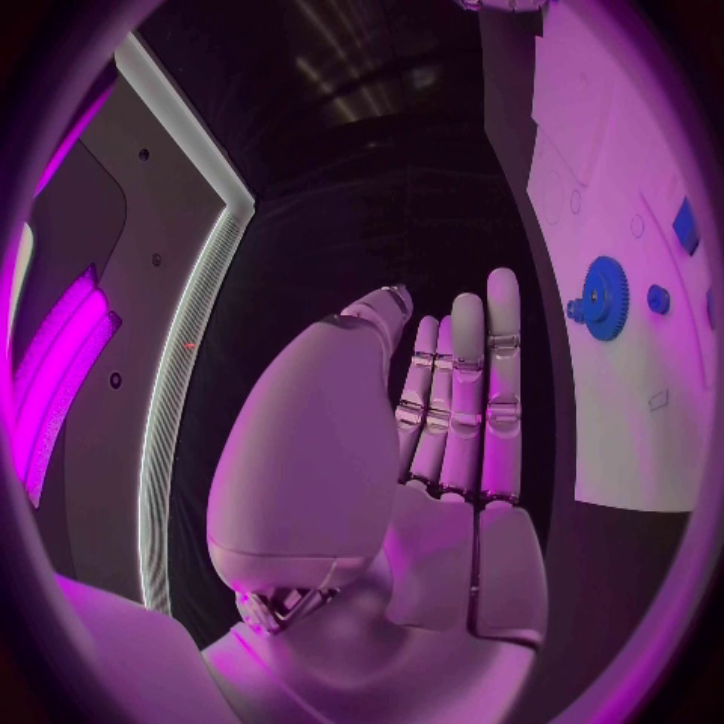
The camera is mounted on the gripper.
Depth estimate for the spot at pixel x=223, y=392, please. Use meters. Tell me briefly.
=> Seen from the camera, the spot at pixel x=223, y=392 lies at a depth of 0.981 m.
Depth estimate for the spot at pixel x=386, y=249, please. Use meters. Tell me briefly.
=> Seen from the camera, the spot at pixel x=386, y=249 lies at a depth of 0.855 m.
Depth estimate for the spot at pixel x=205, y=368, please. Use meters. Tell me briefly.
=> Seen from the camera, the spot at pixel x=205, y=368 lies at a depth of 1.096 m.
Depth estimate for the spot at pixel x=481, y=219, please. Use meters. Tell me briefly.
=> Seen from the camera, the spot at pixel x=481, y=219 lies at a depth of 0.751 m.
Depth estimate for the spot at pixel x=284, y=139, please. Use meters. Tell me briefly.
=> Seen from the camera, the spot at pixel x=284, y=139 lies at a depth of 1.043 m.
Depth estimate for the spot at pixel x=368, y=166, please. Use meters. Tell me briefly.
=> Seen from the camera, the spot at pixel x=368, y=166 lies at a depth of 1.066 m.
